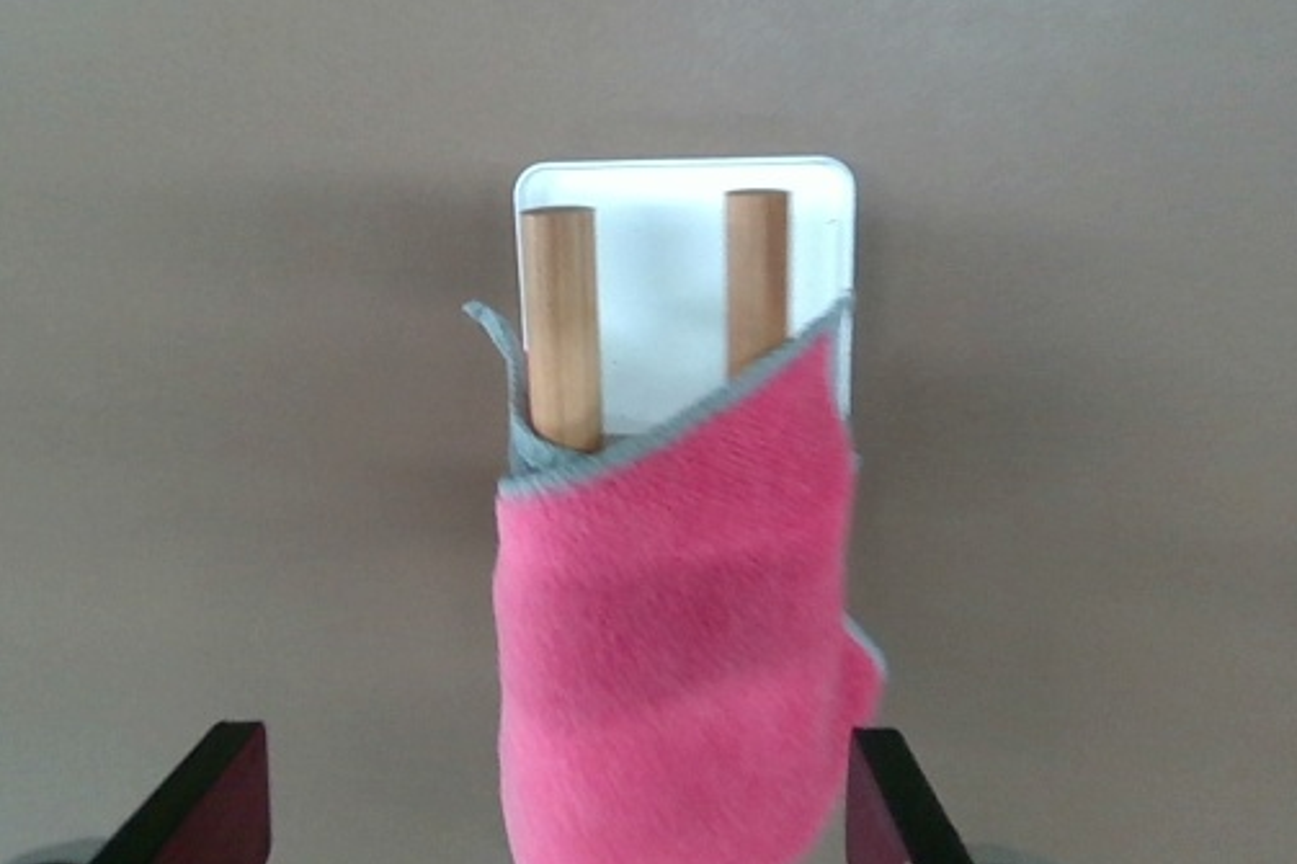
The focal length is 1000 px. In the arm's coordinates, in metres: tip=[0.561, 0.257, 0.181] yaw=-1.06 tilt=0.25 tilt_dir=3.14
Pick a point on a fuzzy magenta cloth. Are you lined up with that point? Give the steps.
Fuzzy magenta cloth: pixel (669, 682)
Spot straight below the gripper: (605, 592)
Gap right in the picture ≈ 0.013 m
Gap up in the picture ≈ -0.026 m
Picture right, in the arm's axes = (cos(yaw), sin(yaw)) = (cos(-1.06), sin(-1.06)) = (0.489, -0.872)
Picture up, in the arm's axes = (-sin(yaw), cos(yaw)) = (0.872, 0.489)
Move = gap right * picture right + gap up * picture up = 0.013 * (0.489, -0.872) + (-0.026) * (0.872, 0.489) = (-0.016, -0.024) m
Target = tip + move = (0.561, 0.257) + (-0.016, -0.024) = (0.545, 0.233) m
Distance to move = sqrt((-0.016)^2 + (-0.024)^2) = 0.029 m
Lined up (within 0.02 m)? 0.029 >= 0.02, so no
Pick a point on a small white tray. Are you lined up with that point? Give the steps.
Small white tray: pixel (682, 230)
Spot straight below the gripper: (605, 592)
Gap right in the picture ≈ 0.007 m
Gap up in the picture ≈ 0.054 m
Picture right, in the arm's axes = (cos(yaw), sin(yaw)) = (cos(-1.06), sin(-1.06)) = (0.489, -0.872)
Picture up, in the arm's axes = (-sin(yaw), cos(yaw)) = (0.872, 0.489)
Move = gap right * picture right + gap up * picture up = 0.007 * (0.489, -0.872) + 0.054 * (0.872, 0.489) = (0.051, 0.020) m
Target = tip + move = (0.561, 0.257) + (0.051, 0.020) = (0.612, 0.277) m
Distance to move = sqrt(0.051^2 + 0.020^2) = 0.055 m
Lined up (within 0.02 m)? 0.055 >= 0.02, so no
